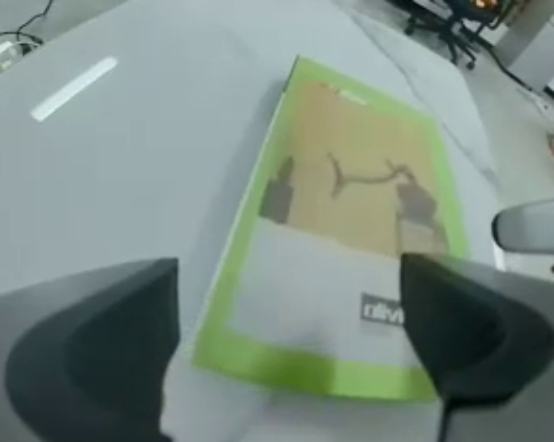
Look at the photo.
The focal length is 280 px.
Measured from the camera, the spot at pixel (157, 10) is twenty-three centimetres away.
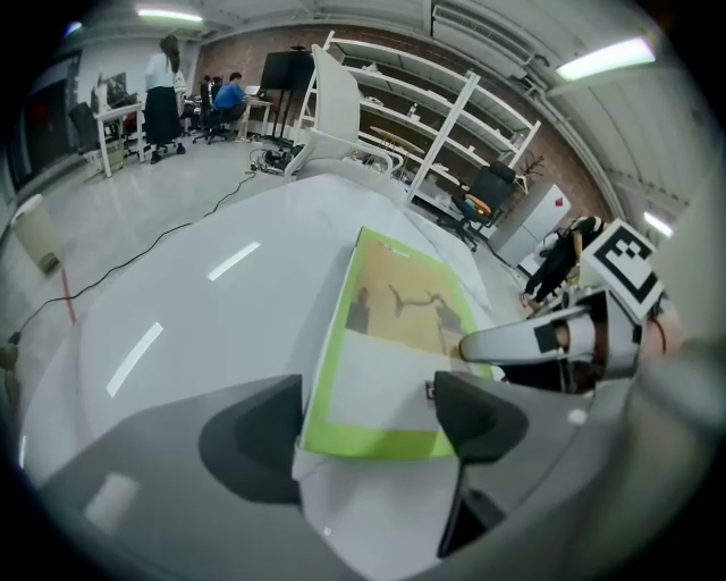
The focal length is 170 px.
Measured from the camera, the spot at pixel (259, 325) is thirteen centimetres away.
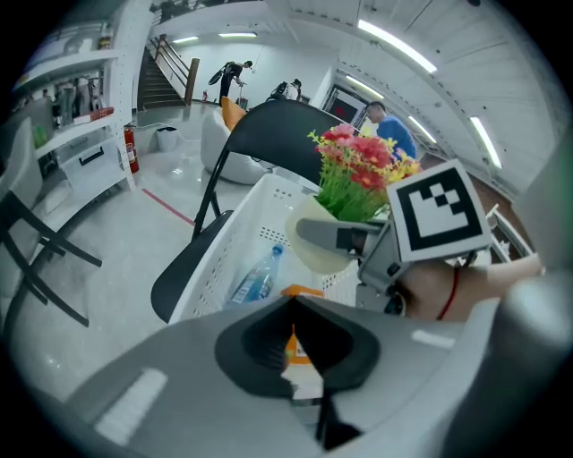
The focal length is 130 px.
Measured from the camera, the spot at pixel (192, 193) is ninety-four centimetres away.
